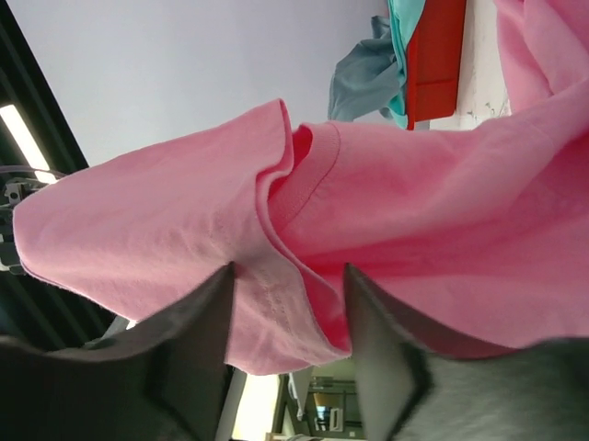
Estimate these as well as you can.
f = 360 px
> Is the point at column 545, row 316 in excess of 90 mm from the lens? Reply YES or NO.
YES
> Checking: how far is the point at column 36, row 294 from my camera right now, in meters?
Depth: 2.015 m.
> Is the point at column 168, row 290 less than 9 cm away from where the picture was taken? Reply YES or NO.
NO
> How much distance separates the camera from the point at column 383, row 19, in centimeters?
Roughly 69.9 cm.
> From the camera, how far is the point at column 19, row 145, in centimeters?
Somewhere near 201.2 cm.
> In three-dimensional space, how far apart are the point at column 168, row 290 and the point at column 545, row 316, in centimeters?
The distance is about 17.8 cm.
